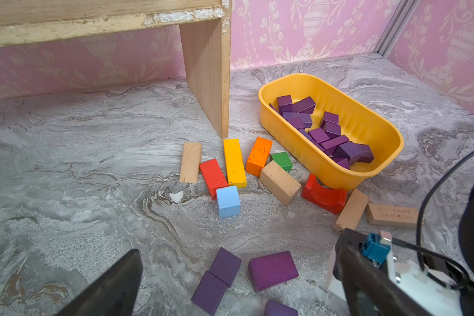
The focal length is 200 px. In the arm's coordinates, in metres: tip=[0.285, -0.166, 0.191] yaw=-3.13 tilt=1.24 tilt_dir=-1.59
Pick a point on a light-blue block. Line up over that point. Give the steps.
Light-blue block: pixel (228, 197)
Where the gripper would land: (226, 309)
Gap right in the image ≈ -0.004 m
Gap up in the image ≈ 0.114 m
Image right, in the arm's axes = (cos(yaw), sin(yaw)) = (cos(-3.13), sin(-3.13)) = (-1.000, -0.012)
Image up, in the arm's axes = (-sin(yaw), cos(yaw)) = (0.012, -1.000)
Move = gap right × image right + gap up × image up = -0.004 × (-1.000, -0.012) + 0.114 × (0.012, -1.000) = (0.005, -0.114) m
Target = tip + move = (0.285, -0.166) + (0.005, -0.114) = (0.290, -0.280) m
Length of the move = √(0.005² + (-0.114)²) = 0.114 m
Lined up before moving (within 0.02 m)? 0.114 ≥ 0.02, so no
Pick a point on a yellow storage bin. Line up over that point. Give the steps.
Yellow storage bin: pixel (365, 126)
Where the gripper would land: (226, 309)
Gap right in the image ≈ 0.254 m
Gap up in the image ≈ 0.260 m
Image right, in the arm's axes = (cos(yaw), sin(yaw)) = (cos(-3.13), sin(-3.13)) = (-1.000, -0.012)
Image up, in the arm's axes = (-sin(yaw), cos(yaw)) = (0.012, -1.000)
Move = gap right × image right + gap up × image up = 0.254 × (-1.000, -0.012) + 0.260 × (0.012, -1.000) = (-0.251, -0.263) m
Target = tip + move = (0.285, -0.166) + (-0.251, -0.263) = (0.034, -0.429) m
Length of the move = √((-0.251)² + (-0.263)²) = 0.364 m
Lined up before moving (within 0.02 m)? 0.364 ≥ 0.02, so no
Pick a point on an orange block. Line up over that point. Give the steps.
Orange block: pixel (258, 157)
Where the gripper would land: (226, 309)
Gap right in the image ≈ 0.041 m
Gap up in the image ≈ 0.184 m
Image right, in the arm's axes = (cos(yaw), sin(yaw)) = (cos(-3.13), sin(-3.13)) = (-1.000, -0.012)
Image up, in the arm's axes = (-sin(yaw), cos(yaw)) = (0.012, -1.000)
Move = gap right × image right + gap up × image up = 0.041 × (-1.000, -0.012) + 0.184 × (0.012, -1.000) = (-0.039, -0.184) m
Target = tip + move = (0.285, -0.166) + (-0.039, -0.184) = (0.246, -0.350) m
Length of the move = √((-0.039)² + (-0.184)²) = 0.188 m
Lined up before moving (within 0.02 m)? 0.188 ≥ 0.02, so no
